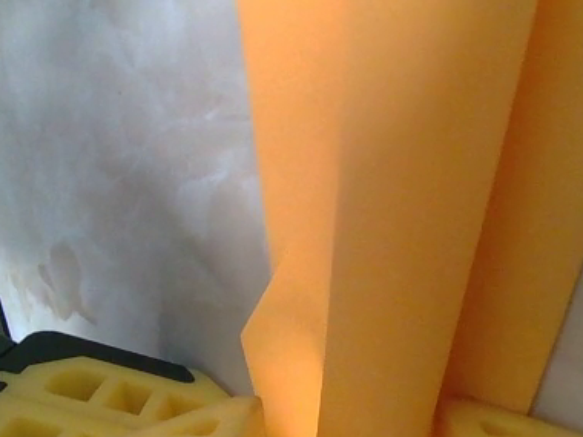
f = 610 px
> Is the spot at (295,189) more remote from the camera than the spot at (370,342)? True or false?
True.
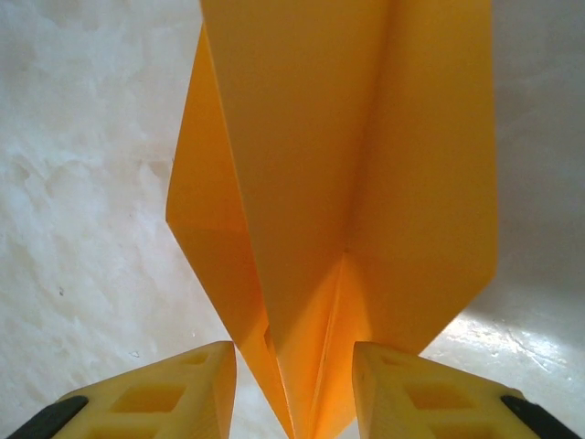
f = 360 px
> Is the spot at (158,345) more remote from the camera than the spot at (83,93)? True or false?
True.
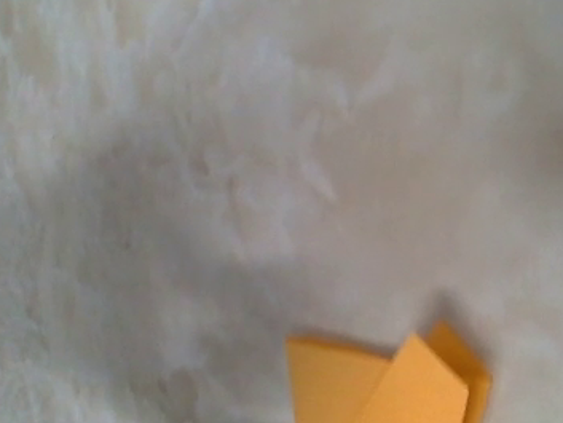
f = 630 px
> Is the spot at (200,343) more remote from the camera than the spot at (546,184)? True or false?
True.
